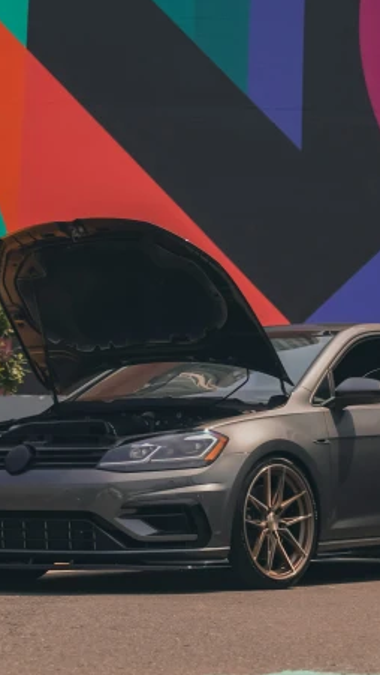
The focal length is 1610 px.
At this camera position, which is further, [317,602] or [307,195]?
[307,195]

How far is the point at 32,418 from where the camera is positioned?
9094mm

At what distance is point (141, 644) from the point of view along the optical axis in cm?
614

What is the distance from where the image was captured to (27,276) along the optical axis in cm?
935

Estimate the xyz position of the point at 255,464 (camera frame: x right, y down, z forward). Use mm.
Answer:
(338, 661, 8323)

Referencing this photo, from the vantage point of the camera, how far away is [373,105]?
80.0 feet

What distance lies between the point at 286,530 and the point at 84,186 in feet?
53.0

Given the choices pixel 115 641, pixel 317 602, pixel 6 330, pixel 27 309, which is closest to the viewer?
pixel 115 641

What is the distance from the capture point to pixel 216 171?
2414cm

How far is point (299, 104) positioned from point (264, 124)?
628 mm

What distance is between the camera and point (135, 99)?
2450 cm

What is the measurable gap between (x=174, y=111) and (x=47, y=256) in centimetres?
1555

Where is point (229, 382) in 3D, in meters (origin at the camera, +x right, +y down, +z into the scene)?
(0.22, 0.25, 9.00)

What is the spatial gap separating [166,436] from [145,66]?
1703cm

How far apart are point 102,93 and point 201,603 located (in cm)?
1763

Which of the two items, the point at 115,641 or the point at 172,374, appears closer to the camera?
the point at 115,641

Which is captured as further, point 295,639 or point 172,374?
point 172,374

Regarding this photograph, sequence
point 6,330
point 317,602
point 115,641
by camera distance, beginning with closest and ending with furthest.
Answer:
1. point 115,641
2. point 317,602
3. point 6,330

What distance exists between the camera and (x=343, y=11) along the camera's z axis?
2467cm

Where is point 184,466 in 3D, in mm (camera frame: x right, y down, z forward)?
(-27, 652, 8122)

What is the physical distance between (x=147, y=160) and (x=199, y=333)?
15.5 meters

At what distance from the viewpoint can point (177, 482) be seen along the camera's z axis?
26.5 feet

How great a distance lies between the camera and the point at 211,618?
7028 mm
